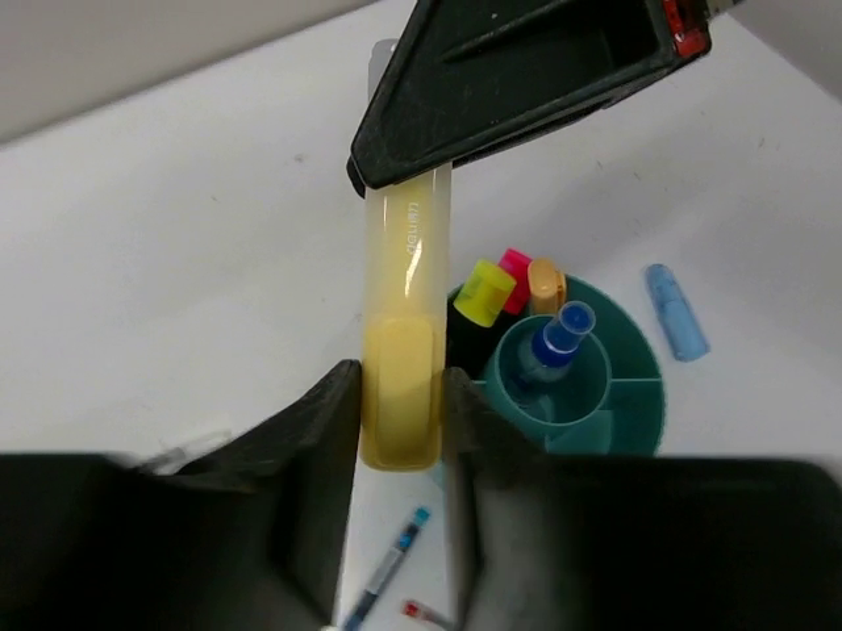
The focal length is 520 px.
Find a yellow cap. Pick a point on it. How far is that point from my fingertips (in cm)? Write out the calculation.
Where the fingertips would meet: at (399, 378), depth ~ 14.9 cm
Yellow cap: at (483, 295), depth ~ 30.0 cm
Ahead = object depth - fingertip depth = 30.0 - 14.9 = 15.1 cm
Right of the fingertips ~ 4.2 cm
Down from the fingertips ~ -3.1 cm
Total distance = sqrt(ahead**2 + right**2 + down**2) = sqrt(15.1**2 + 4.2**2 + (-3.1)**2) = 16.0 cm
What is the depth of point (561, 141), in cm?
49.4
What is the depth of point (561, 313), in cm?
24.6
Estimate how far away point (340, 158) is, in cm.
46.6
